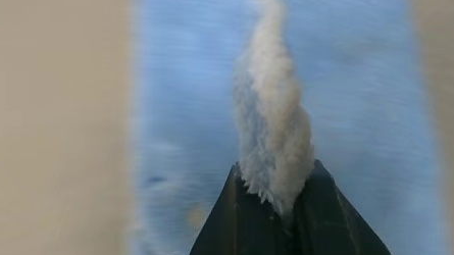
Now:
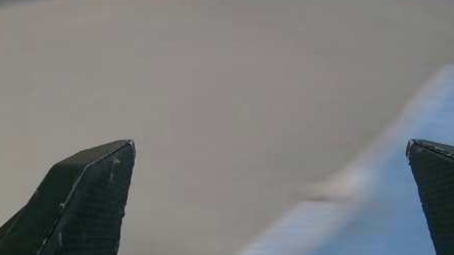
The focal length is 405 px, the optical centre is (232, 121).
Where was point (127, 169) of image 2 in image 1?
on the gripper
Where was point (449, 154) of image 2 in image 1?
on the gripper
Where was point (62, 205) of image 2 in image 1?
on the gripper
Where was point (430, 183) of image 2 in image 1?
on the gripper
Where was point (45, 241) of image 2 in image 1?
on the gripper
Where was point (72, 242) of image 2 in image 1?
on the gripper
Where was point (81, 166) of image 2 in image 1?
on the gripper
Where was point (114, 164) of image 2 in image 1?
on the gripper
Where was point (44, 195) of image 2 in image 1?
on the gripper
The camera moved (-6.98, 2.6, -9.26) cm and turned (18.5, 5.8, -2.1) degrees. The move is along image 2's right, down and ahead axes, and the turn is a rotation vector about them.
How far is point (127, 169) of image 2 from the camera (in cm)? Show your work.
Same point in image 1: it moves with the camera, so can't triangulate
Depth ~ 9.7 cm
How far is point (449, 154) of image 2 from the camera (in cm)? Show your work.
Same point in image 1: it moves with the camera, so can't triangulate
Depth ~ 8.5 cm
